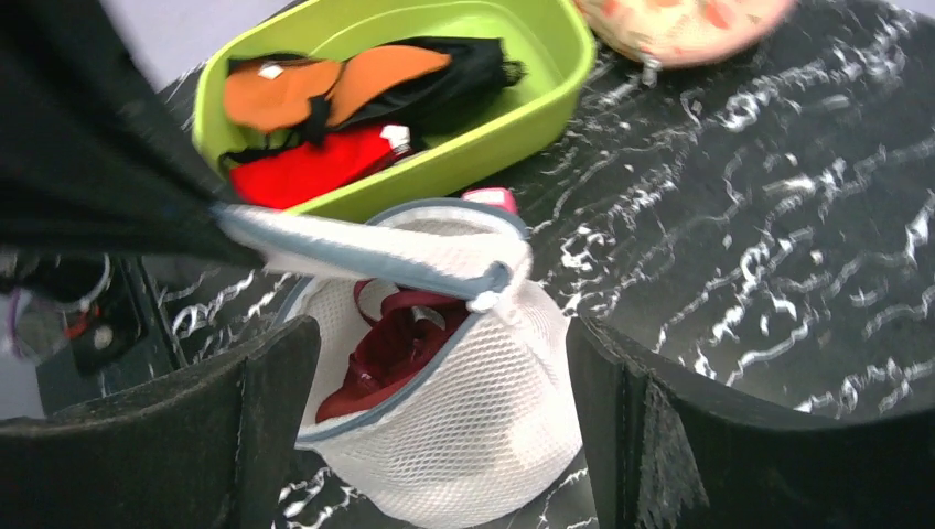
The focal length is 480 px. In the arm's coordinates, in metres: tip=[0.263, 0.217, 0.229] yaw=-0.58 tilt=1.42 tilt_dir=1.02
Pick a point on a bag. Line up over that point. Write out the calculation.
Bag: pixel (455, 451)
Going straight down, the gripper lands at: (474, 379)
Error right in the picture ≈ -0.016 m
Error up in the picture ≈ -0.021 m
Picture right, in the arm's axes = (cos(yaw), sin(yaw)) = (cos(-0.58), sin(-0.58)) = (0.836, -0.548)
Picture up, in the arm's axes = (-sin(yaw), cos(yaw)) = (0.548, 0.836)
Move = error right * picture right + error up * picture up = -0.016 * (0.836, -0.548) + (-0.021) * (0.548, 0.836) = (-0.025, -0.009) m
Target = tip + move = (0.263, 0.217) + (-0.025, -0.009) = (0.238, 0.208) m
Distance to move = sqrt((-0.025)^2 + (-0.009)^2) = 0.027 m
Lined up already (within 0.02 m)? 0.027 >= 0.02, so no
